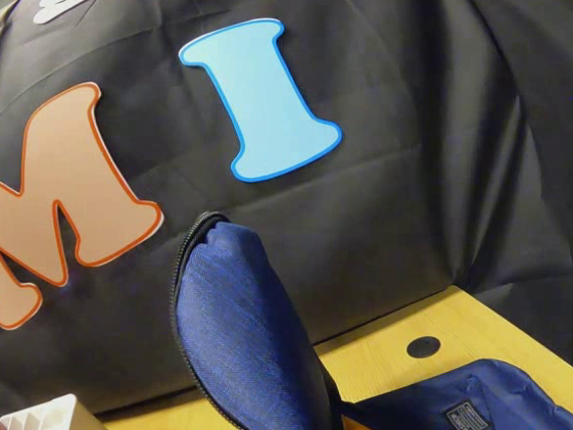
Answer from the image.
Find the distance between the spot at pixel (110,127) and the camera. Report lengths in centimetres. 36.6 centimetres or so.
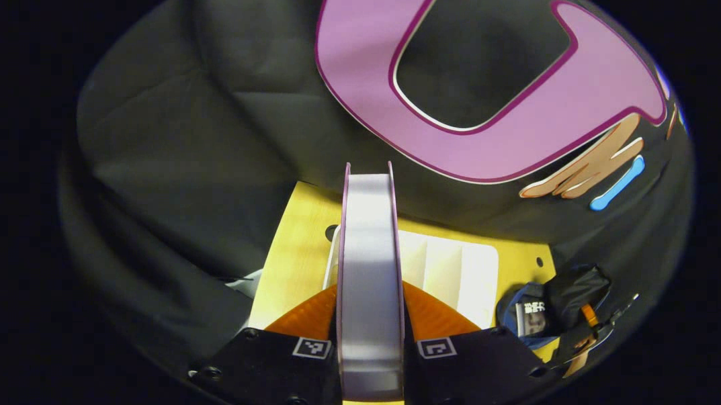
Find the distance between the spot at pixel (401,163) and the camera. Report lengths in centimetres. 32.9 centimetres or so.
